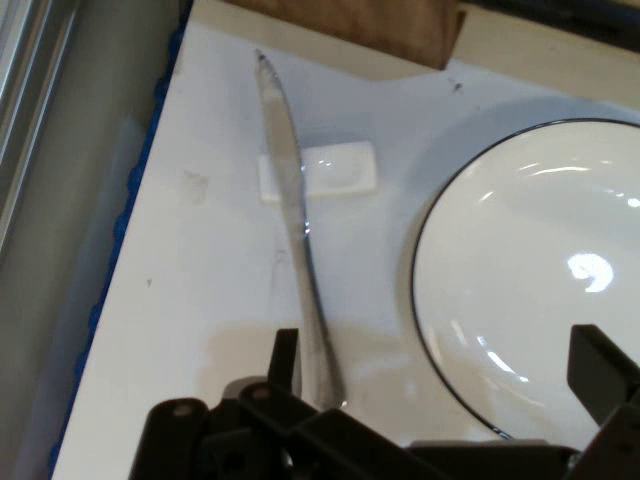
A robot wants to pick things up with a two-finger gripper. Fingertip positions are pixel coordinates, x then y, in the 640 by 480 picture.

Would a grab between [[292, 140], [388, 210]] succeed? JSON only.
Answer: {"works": false, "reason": "slips"}

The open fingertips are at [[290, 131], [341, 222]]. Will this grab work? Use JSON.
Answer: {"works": true}

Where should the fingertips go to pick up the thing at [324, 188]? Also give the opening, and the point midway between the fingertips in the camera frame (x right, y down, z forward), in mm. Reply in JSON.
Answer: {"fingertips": [[315, 135], [321, 218]], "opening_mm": 54, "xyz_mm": [-1, -40, 384]}

